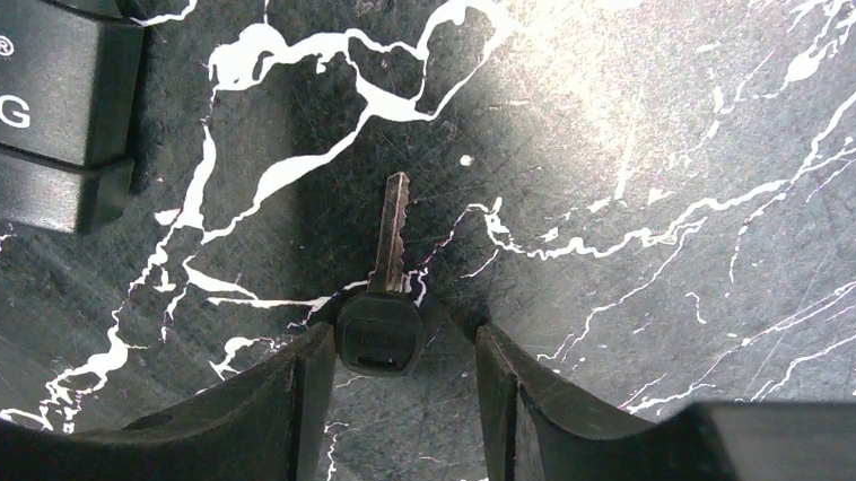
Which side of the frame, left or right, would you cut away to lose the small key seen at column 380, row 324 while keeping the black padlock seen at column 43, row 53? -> right
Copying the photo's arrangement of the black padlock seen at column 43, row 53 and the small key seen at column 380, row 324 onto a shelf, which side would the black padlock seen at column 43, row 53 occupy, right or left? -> left
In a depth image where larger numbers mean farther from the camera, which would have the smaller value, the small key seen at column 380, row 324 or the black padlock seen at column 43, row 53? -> the black padlock
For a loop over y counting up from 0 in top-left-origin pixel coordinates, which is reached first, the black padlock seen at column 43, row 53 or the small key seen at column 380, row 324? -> the black padlock
